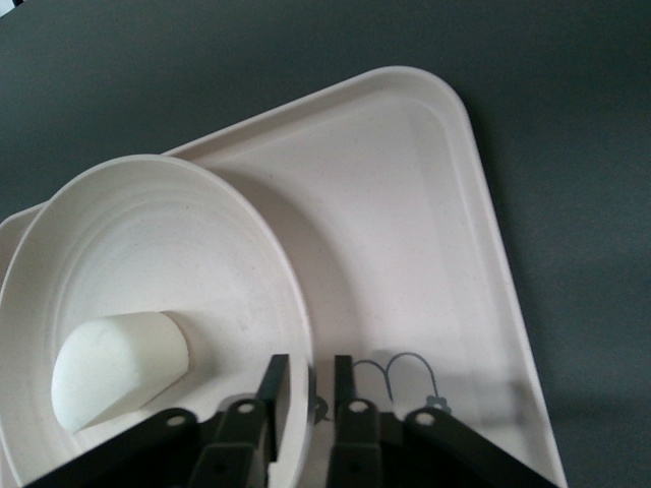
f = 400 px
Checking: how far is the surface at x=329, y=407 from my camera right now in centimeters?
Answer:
17.5
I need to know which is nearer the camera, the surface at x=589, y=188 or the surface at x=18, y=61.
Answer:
surface at x=589, y=188
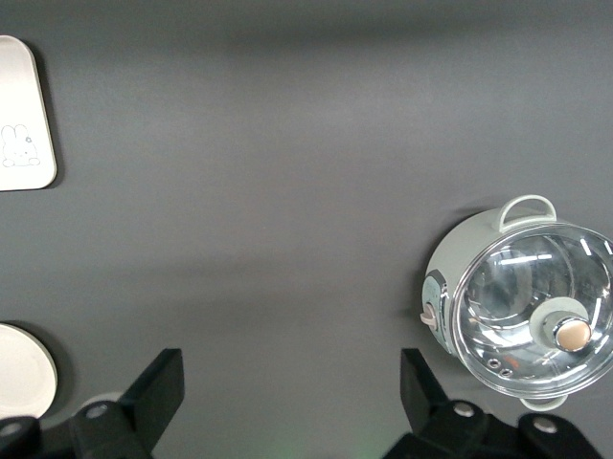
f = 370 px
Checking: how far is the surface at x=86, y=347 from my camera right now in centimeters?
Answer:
64.5
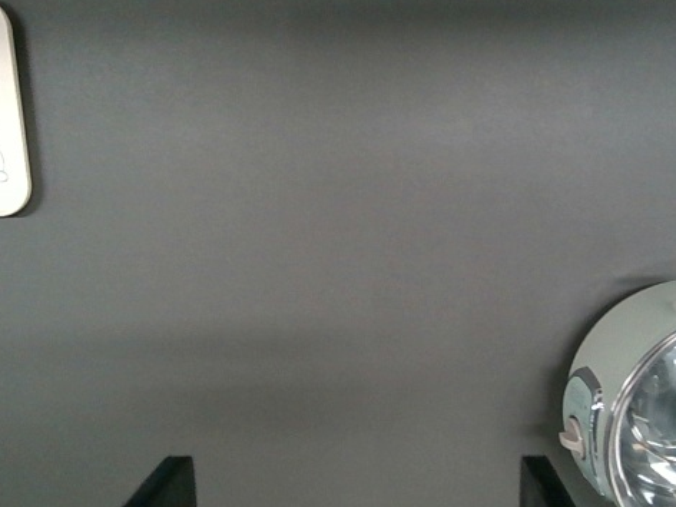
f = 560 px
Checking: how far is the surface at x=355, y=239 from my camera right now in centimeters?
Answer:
58.7
